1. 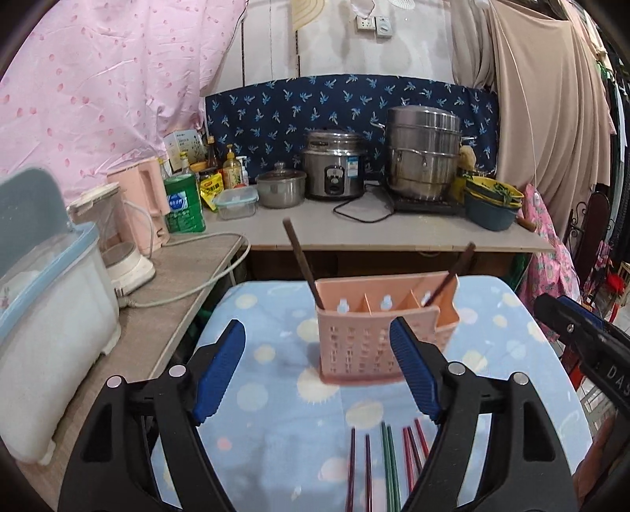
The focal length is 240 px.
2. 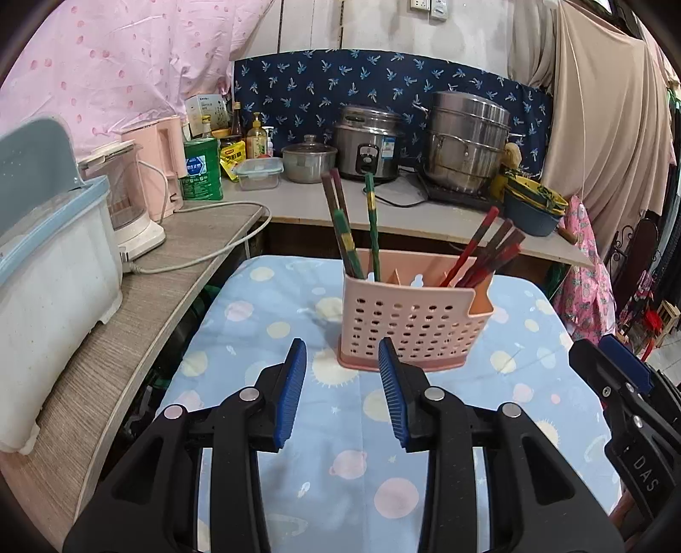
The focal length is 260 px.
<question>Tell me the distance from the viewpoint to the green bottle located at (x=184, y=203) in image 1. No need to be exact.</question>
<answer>620 millimeters</answer>
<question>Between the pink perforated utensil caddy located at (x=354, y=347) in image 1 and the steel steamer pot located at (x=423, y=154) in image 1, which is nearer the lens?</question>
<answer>the pink perforated utensil caddy</answer>
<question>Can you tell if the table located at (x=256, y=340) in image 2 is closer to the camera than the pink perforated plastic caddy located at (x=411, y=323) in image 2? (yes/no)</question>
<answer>no</answer>
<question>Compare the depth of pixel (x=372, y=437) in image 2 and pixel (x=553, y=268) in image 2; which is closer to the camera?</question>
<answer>pixel (x=372, y=437) in image 2</answer>
